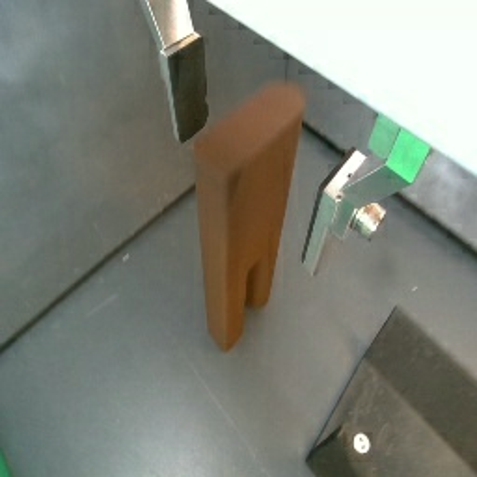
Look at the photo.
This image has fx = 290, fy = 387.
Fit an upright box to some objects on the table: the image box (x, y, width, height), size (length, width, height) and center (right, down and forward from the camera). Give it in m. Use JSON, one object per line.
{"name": "brown wooden block", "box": [194, 84, 110, 266], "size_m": [0.063, 0.023, 0.150], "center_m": [0.005, 0.006, 0.195]}

